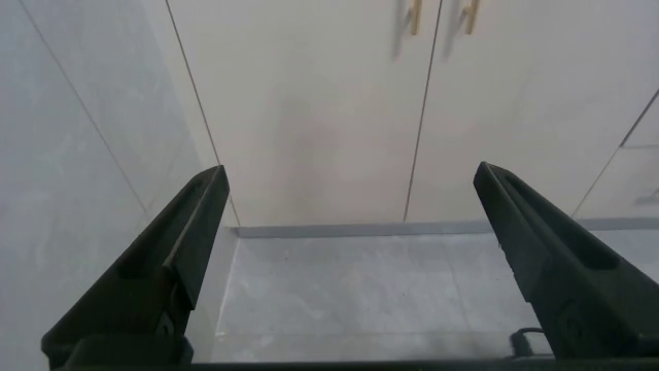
Range to the grey floor at pixel [359, 294]? Somewhere near 793 millimetres.
Range to the pale cabinet doors at pixel [308, 113]? Somewhere near 601 millimetres.
Range to pixel [503, 287]? Somewhere near 798 millimetres.
Range to pixel [317, 268]? Somewhere near 847 millimetres.
Range to pixel [506, 36]? Somewhere near 517 millimetres.
Range to pixel [284, 33]? Somewhere near 506 millimetres.
